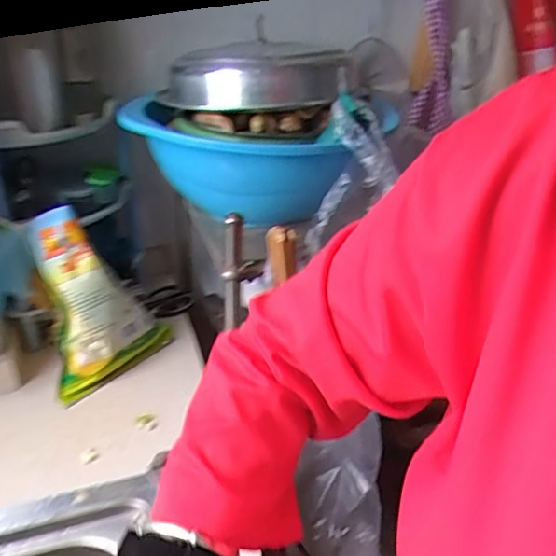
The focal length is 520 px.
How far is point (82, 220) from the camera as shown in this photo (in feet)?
2.55

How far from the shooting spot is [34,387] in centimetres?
71.9

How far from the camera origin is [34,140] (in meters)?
0.72

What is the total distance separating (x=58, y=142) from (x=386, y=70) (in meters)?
0.58

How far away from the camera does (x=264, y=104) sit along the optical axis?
2.032ft

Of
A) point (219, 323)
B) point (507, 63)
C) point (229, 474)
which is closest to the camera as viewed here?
point (229, 474)

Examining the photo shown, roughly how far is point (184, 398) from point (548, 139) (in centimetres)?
60.9

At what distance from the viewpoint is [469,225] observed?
8.80 inches

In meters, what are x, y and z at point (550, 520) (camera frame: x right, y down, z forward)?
(0.100, 0.089, 0.191)

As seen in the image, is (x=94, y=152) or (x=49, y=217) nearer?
(x=49, y=217)

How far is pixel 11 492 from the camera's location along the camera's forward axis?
22.85 inches

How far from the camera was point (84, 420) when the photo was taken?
661 mm

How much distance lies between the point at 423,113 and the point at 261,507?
831 mm

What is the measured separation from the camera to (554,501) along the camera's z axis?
0.19 metres

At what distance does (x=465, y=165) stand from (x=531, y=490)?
13.6 centimetres

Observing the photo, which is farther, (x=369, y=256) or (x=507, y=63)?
(x=507, y=63)

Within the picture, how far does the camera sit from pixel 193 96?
67.4 cm

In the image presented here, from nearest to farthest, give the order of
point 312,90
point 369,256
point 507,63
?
point 369,256 → point 312,90 → point 507,63

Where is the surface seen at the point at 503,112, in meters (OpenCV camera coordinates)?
(0.099, -0.073, 0.229)

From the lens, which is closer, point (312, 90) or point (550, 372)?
point (550, 372)

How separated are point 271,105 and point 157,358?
40.2 cm

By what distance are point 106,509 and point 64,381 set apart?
0.696 ft

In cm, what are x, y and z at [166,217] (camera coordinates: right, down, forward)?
(-21.0, -11.4, 98.2)
